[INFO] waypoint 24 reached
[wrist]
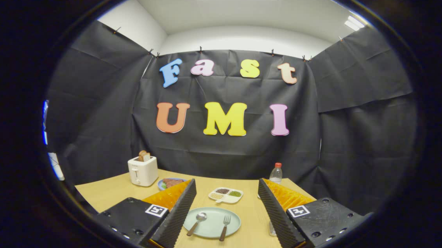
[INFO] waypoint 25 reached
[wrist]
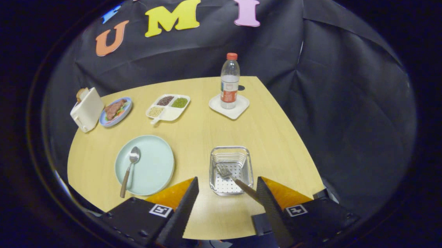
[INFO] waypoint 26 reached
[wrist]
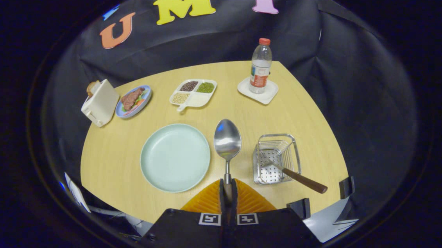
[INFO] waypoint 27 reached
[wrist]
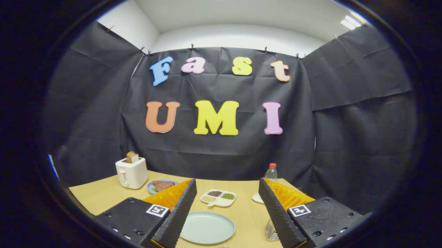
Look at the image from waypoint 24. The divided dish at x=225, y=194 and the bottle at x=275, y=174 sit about 287 mm from each other.
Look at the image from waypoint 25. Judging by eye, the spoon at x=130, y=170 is 269 mm from the camera.
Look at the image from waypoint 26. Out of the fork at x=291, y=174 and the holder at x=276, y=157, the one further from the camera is the holder.
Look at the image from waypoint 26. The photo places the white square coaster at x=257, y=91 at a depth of 412 mm.
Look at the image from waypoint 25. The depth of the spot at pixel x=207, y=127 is 401 mm.
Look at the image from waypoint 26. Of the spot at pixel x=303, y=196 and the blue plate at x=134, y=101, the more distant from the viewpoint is the blue plate at x=134, y=101.
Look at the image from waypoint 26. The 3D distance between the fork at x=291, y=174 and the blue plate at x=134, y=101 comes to 617 mm.
